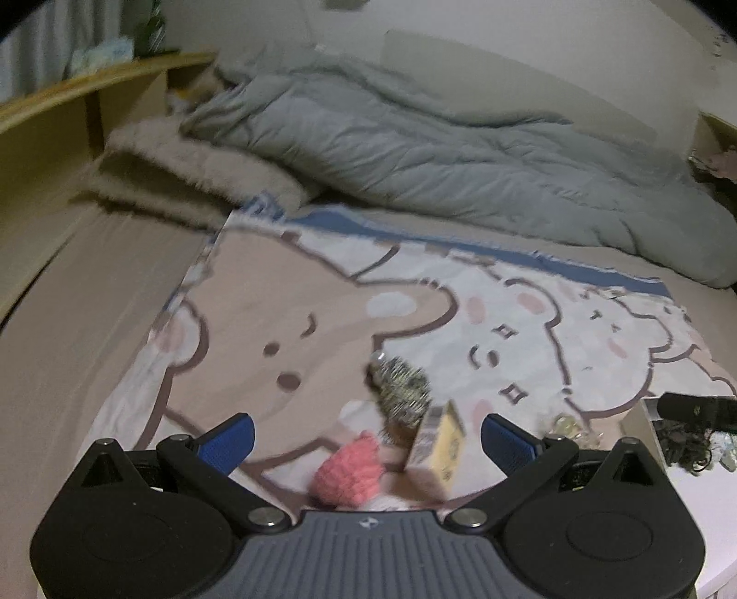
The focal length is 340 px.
line length the point at column 175, row 286 to the yellow box at pixel column 444, row 444 (centimeters):
41
the point at column 408, row 245 z distance from camera (centimeters):
52
bear-print blanket position in the image:
column 286, row 322
the point at column 524, row 249 range from camera (centimeters):
62
